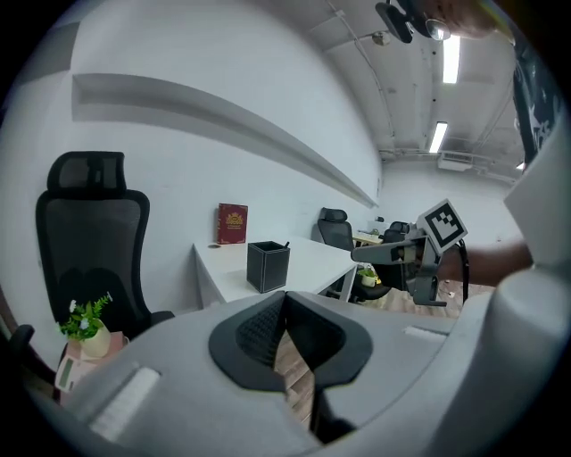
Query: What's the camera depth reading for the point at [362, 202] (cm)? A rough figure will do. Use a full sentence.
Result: In camera coordinates, the point at [362, 202] has a depth of 271 cm.
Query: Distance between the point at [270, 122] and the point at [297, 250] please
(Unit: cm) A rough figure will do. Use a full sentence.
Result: From the point at [270, 122] to the point at [297, 250] it is 76 cm.
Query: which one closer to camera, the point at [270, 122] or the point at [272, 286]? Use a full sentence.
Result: Comparing the point at [270, 122] with the point at [272, 286], the nearer to the camera is the point at [272, 286].
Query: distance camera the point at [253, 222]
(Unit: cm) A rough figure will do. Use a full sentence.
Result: The point at [253, 222] is at a depth of 88 cm.
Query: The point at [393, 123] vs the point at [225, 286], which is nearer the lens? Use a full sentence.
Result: Looking at the point at [393, 123] and the point at [225, 286], the camera sits closer to the point at [225, 286].
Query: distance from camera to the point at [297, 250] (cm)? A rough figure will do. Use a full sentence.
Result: The point at [297, 250] sits 75 cm from the camera.
